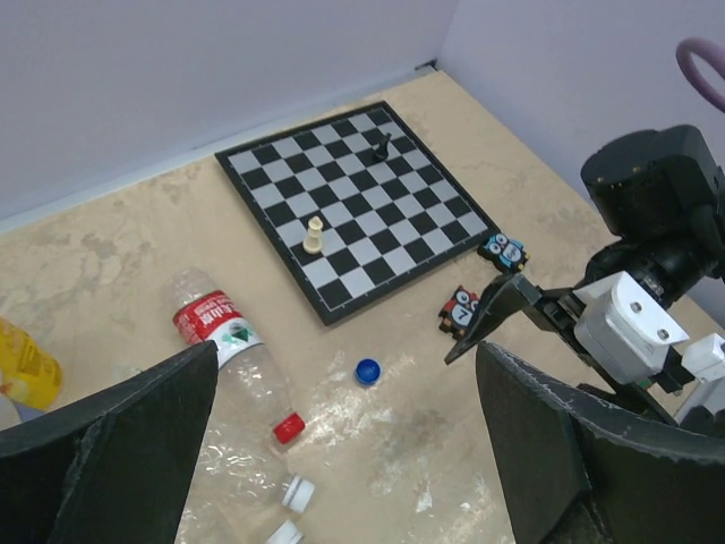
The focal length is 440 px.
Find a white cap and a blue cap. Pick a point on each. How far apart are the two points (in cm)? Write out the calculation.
White cap: pixel (298, 495), depth ≈ 42.8 cm
Blue cap: pixel (368, 368), depth ≈ 54.4 cm
Gap across the image ≈ 12.1 cm
Depth gap = 54.4 - 42.8 = 11.6 cm
Distance = √(gap across the image² + depth gap²) = √(12.1² + 11.6²) = 16.8 cm
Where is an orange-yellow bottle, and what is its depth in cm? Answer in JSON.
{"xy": [31, 376], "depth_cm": 41.9}
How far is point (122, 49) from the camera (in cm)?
50.6
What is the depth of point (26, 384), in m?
0.414
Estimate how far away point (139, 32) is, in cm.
50.4
